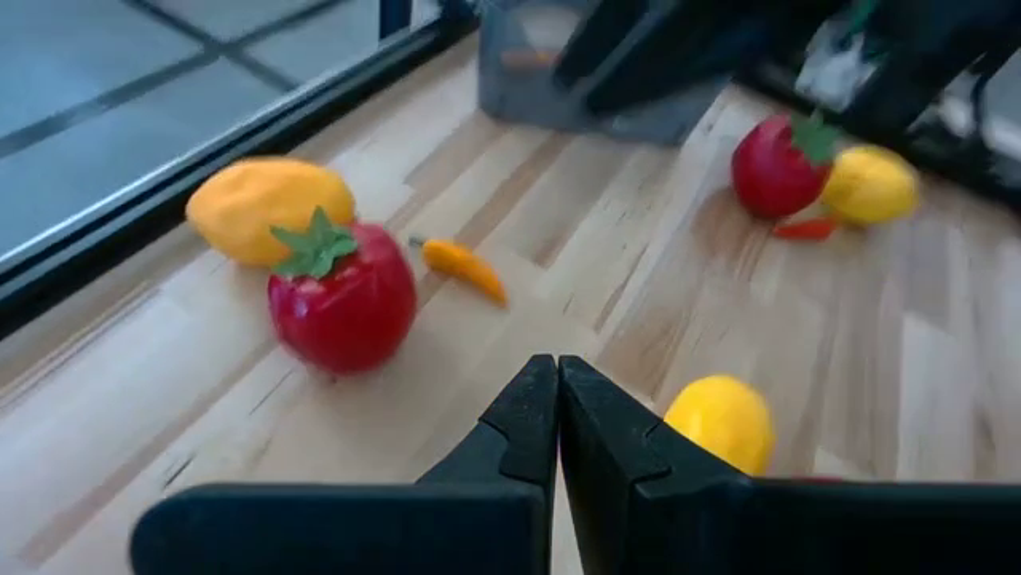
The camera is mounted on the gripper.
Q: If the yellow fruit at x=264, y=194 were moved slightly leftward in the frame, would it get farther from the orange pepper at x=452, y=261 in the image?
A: yes
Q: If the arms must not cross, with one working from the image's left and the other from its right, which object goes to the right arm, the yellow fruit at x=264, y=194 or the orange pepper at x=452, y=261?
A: the orange pepper
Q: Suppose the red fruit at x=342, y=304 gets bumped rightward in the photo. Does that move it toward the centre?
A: yes
